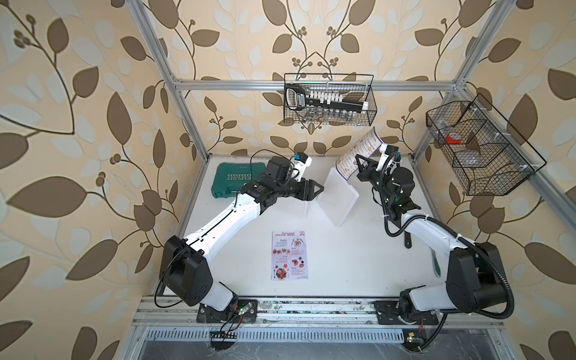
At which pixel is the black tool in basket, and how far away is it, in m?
(296, 98), 0.869 m
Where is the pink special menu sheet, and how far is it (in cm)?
(289, 256), 88.1 cm
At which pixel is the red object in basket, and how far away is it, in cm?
(452, 137), 82.0 cm
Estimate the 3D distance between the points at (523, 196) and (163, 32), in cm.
132.6
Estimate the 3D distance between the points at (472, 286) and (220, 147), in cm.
116.3
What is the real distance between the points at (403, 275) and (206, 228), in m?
0.740
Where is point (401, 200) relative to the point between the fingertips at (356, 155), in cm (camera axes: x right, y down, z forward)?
10.0, 15.2, -12.9
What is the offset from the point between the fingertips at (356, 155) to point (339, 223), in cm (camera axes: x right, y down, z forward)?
-3.6, 27.5, 13.5
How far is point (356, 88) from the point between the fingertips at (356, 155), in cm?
31.9
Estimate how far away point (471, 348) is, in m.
0.690
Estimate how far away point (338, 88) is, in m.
0.925
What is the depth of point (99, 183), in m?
0.611
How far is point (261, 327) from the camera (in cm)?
72.7
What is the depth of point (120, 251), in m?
0.680
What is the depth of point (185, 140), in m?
1.086
